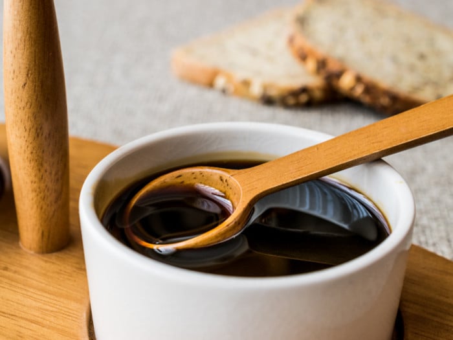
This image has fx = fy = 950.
> Depth estimate for the slice of bread at [252, 63], please.
~41.9 centimetres
> Roughly how far is the slice of bread at [252, 63] from the bowl rim at [224, 280] in the actual scene?
~23.4 centimetres
> Is pixel [65, 21] further away from the camera than the bowl rim?
yep
